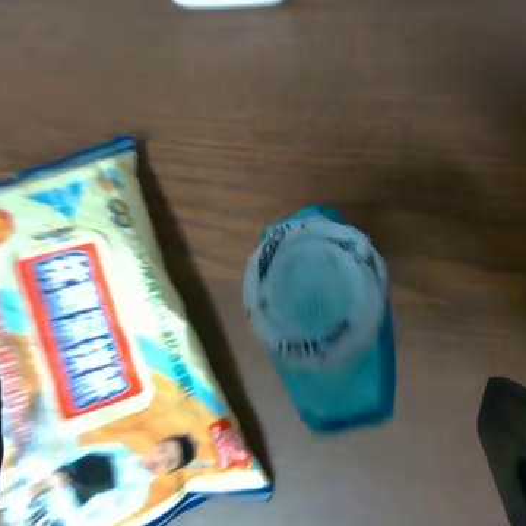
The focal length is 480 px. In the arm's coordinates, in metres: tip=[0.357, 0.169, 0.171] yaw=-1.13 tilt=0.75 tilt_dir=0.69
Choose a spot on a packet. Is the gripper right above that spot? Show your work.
Packet: at (127, 447)
Spot straight below the gripper: (299, 416)
Offset right in the image ≈ -0.078 m
Offset up in the image ≈ -0.014 m
Image right, in the arm's axes = (cos(yaw), sin(yaw)) = (cos(-1.13), sin(-1.13)) = (0.427, -0.904)
Image up, in the arm's axes = (-sin(yaw), cos(yaw)) = (0.904, 0.427)
Move = offset right * image right + offset up * image up = -0.078 * (0.427, -0.904) + (-0.014) * (0.904, 0.427) = (-0.046, 0.065) m
New position = tip + move = (0.357, 0.169) + (-0.046, 0.065) = (0.311, 0.234) m
Distance to move = sqrt((-0.046)^2 + 0.065^2) = 0.080 m
Lined up (within 0.02 m)? 0.080 >= 0.02, so no
